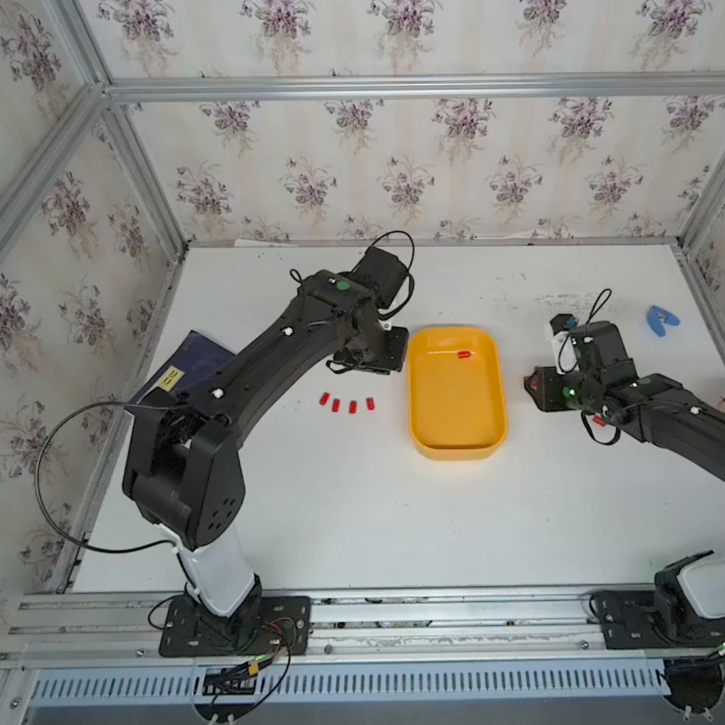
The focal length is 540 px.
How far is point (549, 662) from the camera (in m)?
0.728
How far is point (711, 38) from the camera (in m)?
0.931
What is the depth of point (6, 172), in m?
0.759
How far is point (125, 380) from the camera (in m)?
1.047
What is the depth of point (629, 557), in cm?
81.2
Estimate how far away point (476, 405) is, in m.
0.966
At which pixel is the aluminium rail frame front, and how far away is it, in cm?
(529, 659), 72.7 cm
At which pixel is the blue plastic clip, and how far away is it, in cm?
(655, 314), 108.4 cm
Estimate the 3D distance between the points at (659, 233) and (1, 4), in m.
1.294
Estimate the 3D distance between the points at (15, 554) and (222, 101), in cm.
80.2
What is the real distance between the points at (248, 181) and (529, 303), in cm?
64.5
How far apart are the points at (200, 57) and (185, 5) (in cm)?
8.4
